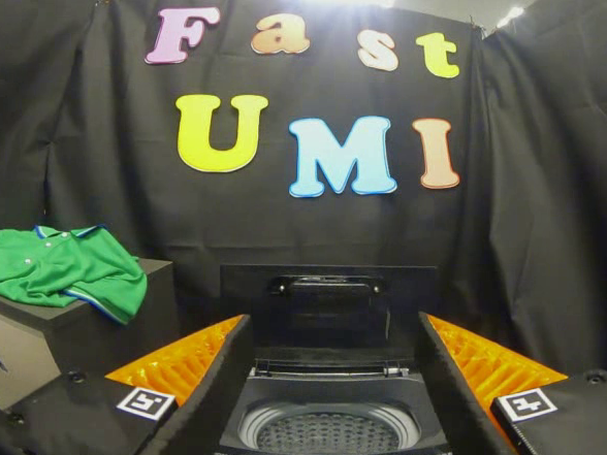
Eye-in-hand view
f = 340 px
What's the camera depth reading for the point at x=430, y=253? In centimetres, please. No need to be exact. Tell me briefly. Along the camera's viewing axis, the point at x=430, y=253 is 113 centimetres out.
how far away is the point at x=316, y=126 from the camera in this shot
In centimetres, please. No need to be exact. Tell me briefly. From where the picture was taken, the point at x=316, y=126 is about 111 centimetres away.
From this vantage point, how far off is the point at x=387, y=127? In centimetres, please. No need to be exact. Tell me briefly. Measured from the camera, the point at x=387, y=127 is 112 centimetres away.
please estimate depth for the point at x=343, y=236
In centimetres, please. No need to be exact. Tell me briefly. Looking through the camera, the point at x=343, y=236 is about 110 centimetres away.
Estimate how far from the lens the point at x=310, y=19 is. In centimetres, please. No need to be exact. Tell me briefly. From the viewpoint of this photo, the point at x=310, y=19 is 114 centimetres away.
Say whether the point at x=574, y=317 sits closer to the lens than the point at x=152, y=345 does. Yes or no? no
